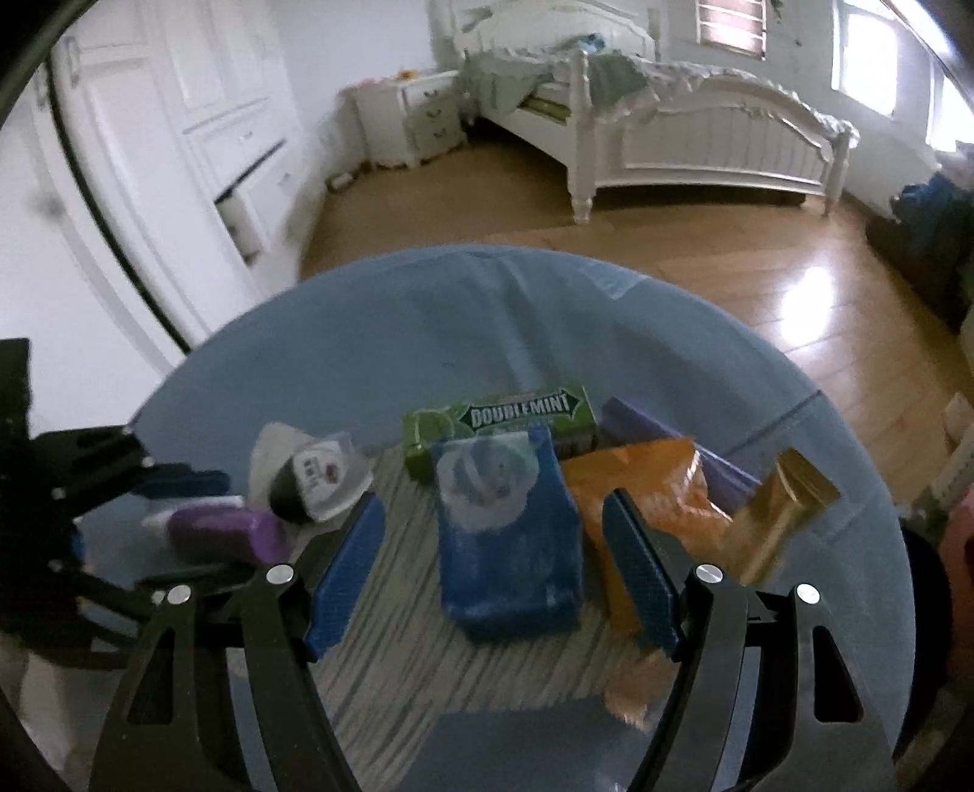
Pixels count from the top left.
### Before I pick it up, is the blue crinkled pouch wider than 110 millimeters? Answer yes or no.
No.

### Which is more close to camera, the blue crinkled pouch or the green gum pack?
That would be the blue crinkled pouch.

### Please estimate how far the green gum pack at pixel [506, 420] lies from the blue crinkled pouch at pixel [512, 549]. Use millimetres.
It's about 56 millimeters.

